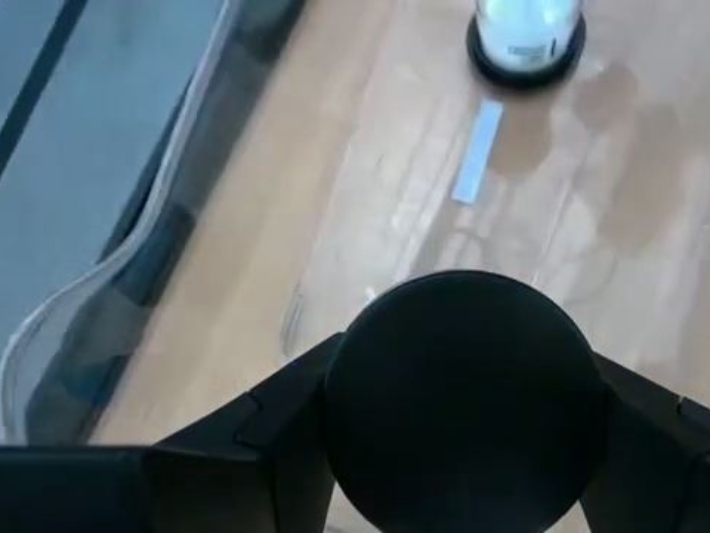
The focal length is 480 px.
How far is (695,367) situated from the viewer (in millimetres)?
158

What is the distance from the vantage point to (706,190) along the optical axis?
166mm

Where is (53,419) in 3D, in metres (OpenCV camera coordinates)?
(-0.124, 0.064, 0.209)

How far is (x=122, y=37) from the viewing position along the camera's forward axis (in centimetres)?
138.8

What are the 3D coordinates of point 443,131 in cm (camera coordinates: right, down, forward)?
(3.7, -5.6, 19.8)

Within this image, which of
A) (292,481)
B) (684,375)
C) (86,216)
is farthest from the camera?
(86,216)

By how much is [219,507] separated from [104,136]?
151.2 cm

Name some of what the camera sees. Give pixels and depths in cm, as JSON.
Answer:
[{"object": "black-capped cylinder", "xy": [465, 393], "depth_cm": 7.8}]

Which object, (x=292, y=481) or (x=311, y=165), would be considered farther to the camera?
(x=311, y=165)

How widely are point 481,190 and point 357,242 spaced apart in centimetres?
5.5

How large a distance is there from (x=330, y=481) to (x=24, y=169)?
163.5 centimetres

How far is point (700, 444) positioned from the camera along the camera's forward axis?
0.06m

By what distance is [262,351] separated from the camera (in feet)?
0.67

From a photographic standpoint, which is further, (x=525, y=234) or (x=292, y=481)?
(x=525, y=234)

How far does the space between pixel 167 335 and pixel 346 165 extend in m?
0.11

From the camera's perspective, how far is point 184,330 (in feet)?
0.71

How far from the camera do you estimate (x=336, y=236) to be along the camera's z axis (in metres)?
0.20

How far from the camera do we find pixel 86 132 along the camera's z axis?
4.511 feet
